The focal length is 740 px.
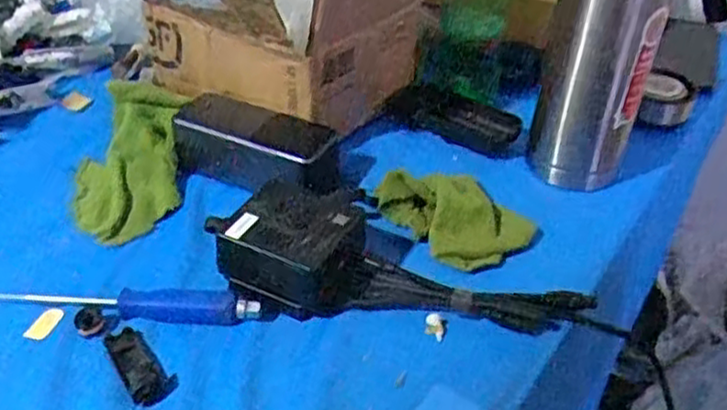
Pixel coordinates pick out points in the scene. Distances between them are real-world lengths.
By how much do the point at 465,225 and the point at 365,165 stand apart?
0.417 ft

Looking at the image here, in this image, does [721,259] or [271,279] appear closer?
[271,279]

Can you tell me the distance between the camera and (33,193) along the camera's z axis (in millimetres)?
568

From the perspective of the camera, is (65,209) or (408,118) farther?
(408,118)

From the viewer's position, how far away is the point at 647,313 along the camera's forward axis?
37.67 inches

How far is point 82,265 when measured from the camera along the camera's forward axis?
499 mm

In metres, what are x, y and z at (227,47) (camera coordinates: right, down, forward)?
(-0.111, -0.128, 0.597)

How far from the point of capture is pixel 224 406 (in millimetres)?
426

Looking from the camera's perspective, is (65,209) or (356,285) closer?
(356,285)

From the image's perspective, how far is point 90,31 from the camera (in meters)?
0.77

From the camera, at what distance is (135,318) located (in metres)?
0.46

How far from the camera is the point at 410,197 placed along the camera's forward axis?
1.787 ft

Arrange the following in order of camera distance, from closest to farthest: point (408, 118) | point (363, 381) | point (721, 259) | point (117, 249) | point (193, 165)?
1. point (363, 381)
2. point (117, 249)
3. point (193, 165)
4. point (408, 118)
5. point (721, 259)

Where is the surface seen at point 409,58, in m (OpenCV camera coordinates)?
(0.041, -0.129, 0.647)

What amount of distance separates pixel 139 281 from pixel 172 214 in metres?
0.08

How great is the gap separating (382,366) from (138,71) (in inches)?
16.23

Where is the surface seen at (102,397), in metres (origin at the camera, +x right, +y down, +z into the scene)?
(-0.148, 0.109, 0.418)

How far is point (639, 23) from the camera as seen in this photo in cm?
52.9

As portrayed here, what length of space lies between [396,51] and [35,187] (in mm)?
315

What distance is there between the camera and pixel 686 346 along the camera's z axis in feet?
3.16

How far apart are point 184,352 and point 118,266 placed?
0.286 ft

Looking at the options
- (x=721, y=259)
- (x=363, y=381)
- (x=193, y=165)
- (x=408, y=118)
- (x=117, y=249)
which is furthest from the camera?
(x=721, y=259)

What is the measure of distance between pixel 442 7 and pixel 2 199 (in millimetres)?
396
